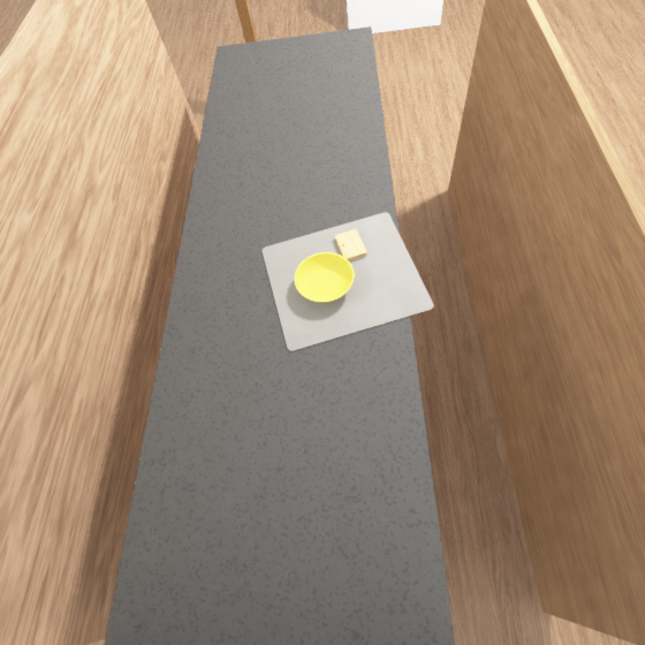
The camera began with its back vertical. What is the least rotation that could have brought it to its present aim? approximately 60 deg
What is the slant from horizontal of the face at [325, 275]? approximately 1 deg
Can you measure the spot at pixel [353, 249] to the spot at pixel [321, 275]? approximately 0.090 m
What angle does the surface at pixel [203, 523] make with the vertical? approximately 90 deg
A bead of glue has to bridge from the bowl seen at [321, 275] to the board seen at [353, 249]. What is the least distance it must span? approximately 0.014 m
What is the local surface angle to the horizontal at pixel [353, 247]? approximately 0 deg
